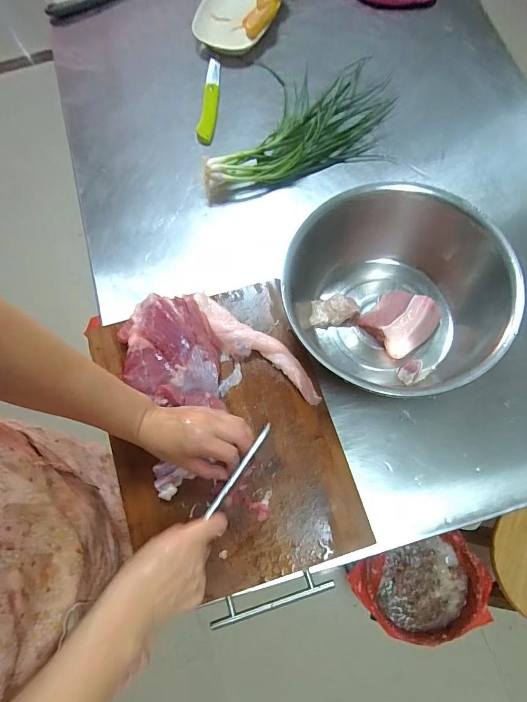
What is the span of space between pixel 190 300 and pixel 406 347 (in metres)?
0.287

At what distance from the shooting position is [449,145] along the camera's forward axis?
646mm

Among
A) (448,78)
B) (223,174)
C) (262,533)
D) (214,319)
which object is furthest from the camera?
(448,78)

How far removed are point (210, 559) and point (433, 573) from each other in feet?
1.776

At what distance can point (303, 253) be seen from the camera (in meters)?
0.522

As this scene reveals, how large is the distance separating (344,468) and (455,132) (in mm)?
581

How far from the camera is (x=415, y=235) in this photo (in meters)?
0.517

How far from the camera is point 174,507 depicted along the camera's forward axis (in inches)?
16.62

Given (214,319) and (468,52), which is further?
(468,52)

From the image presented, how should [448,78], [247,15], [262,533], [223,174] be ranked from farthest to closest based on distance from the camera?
[247,15] → [448,78] → [223,174] → [262,533]

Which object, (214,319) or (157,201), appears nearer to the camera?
(214,319)

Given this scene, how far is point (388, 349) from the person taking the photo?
0.493 m

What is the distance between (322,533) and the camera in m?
0.394

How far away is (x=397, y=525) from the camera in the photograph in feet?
1.347

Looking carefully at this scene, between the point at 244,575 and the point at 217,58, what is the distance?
2.657 ft

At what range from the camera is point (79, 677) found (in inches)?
9.66

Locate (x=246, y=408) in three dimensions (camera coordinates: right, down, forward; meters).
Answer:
(-0.019, 0.081, 0.464)

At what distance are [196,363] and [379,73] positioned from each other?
594 millimetres

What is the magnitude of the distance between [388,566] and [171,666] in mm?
788

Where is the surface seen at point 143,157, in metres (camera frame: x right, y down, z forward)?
(-0.185, -0.289, 0.673)

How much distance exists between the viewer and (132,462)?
1.416 feet

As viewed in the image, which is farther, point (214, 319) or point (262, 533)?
point (214, 319)

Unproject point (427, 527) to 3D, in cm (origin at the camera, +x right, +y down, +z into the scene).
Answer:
(20.0, 21.9, 40.8)
